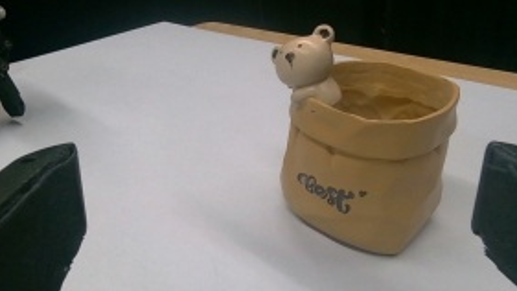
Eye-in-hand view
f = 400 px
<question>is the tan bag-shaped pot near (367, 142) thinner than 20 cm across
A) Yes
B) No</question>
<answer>A</answer>
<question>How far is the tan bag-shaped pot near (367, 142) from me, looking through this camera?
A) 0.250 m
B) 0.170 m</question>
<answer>B</answer>
